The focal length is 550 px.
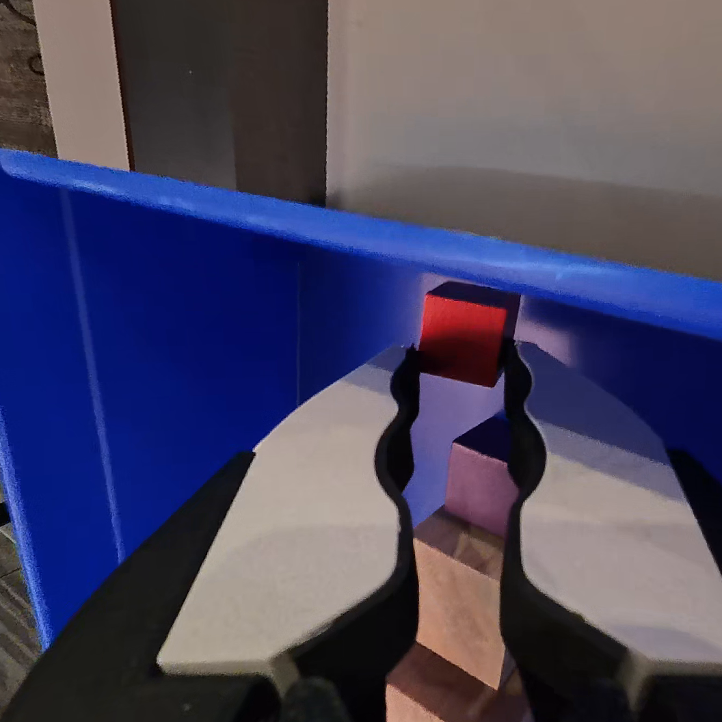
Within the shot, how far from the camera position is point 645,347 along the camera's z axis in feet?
0.469

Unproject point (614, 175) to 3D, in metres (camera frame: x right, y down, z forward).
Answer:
(0.069, -0.049, 0.141)

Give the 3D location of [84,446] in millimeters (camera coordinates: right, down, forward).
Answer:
(-82, 28, 187)

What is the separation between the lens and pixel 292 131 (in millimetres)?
214

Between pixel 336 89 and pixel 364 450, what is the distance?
5.80 inches

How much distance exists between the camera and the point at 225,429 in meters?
0.222

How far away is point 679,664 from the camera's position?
54 mm

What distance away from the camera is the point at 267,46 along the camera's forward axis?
21.1cm

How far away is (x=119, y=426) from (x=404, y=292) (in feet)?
0.334

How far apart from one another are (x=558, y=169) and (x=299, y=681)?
0.464 feet

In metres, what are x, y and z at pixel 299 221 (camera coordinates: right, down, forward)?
(-0.007, -0.018, 0.076)

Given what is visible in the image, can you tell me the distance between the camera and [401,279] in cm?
19.4

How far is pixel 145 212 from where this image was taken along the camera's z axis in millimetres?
180

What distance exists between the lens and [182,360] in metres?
0.202

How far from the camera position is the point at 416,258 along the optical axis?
0.066 metres
